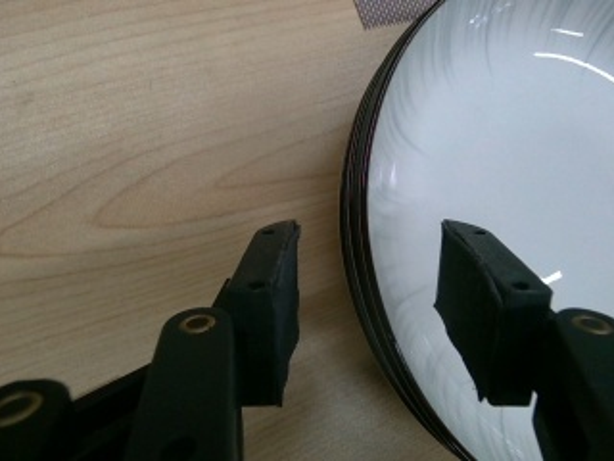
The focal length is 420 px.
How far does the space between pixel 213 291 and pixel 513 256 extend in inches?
3.94

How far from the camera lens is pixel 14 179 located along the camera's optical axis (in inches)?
5.17

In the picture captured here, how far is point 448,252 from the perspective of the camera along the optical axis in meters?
0.10

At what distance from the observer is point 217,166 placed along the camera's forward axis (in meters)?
0.16

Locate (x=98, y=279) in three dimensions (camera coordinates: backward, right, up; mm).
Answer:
(-134, -65, -15)

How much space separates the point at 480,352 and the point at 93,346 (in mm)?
112

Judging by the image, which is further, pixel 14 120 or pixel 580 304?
pixel 580 304

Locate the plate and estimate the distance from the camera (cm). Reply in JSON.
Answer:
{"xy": [547, 145], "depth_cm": 19.4}

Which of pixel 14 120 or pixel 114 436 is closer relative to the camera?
pixel 114 436

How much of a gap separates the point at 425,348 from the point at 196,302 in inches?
3.27

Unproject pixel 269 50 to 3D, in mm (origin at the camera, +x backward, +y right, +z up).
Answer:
(-175, -15, 75)

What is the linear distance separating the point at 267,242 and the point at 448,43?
0.13m

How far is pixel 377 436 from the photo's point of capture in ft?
0.52

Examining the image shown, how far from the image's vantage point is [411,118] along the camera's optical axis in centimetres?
16.7

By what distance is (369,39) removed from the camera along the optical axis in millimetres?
198

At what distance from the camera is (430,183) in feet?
0.57

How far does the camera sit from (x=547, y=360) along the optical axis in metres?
0.07

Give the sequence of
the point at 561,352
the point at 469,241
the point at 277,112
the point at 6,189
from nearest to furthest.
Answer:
the point at 561,352 → the point at 469,241 → the point at 6,189 → the point at 277,112
